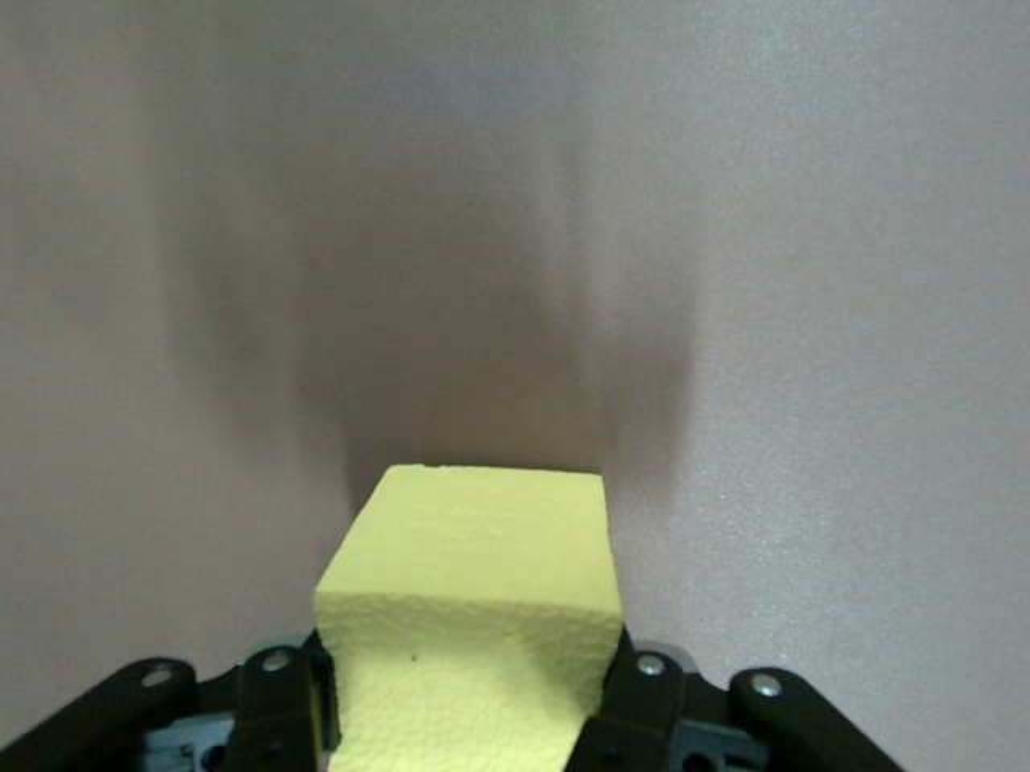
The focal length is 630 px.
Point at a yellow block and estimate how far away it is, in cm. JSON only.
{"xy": [470, 611], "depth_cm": 11.3}
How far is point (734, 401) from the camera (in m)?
0.161
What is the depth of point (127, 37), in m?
0.163
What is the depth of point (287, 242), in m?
0.168
